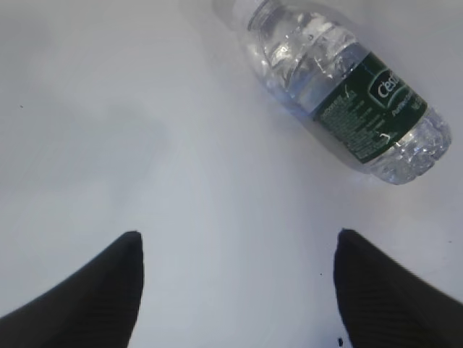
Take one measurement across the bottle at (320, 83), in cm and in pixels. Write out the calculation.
Actual span ≈ 7.3 cm
Edges: (291, 111), (362, 45)
Apparent span = √((362 - 291)² + (111 - 45)²) = 97 px
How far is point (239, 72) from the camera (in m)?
0.29
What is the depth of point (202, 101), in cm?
29.0
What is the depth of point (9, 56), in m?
0.29
